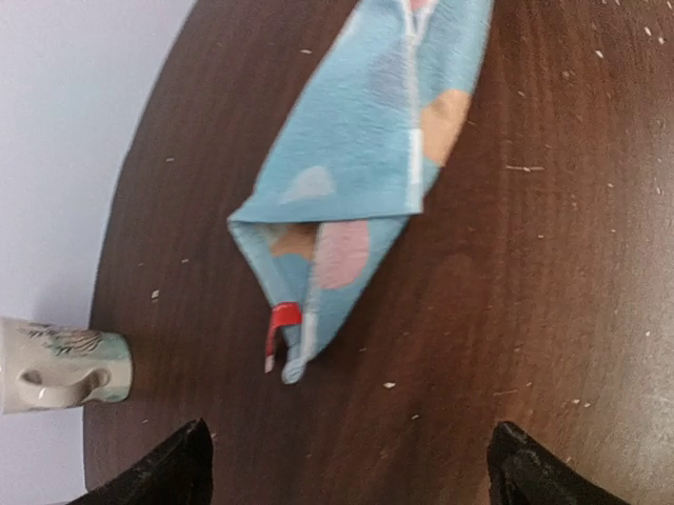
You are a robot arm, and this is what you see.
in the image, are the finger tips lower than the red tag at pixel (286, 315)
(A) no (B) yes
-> B
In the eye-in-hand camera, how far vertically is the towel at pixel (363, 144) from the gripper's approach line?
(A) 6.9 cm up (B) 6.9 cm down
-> A
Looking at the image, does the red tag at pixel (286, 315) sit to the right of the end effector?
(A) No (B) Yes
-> A
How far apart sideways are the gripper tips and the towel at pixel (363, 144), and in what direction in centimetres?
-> 0.7 cm to the right
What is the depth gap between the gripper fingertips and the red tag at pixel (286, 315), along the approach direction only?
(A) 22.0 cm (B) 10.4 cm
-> B
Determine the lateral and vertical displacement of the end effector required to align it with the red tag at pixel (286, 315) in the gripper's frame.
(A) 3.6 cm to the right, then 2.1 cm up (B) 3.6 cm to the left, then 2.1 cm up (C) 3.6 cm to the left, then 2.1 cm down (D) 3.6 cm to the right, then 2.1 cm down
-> C
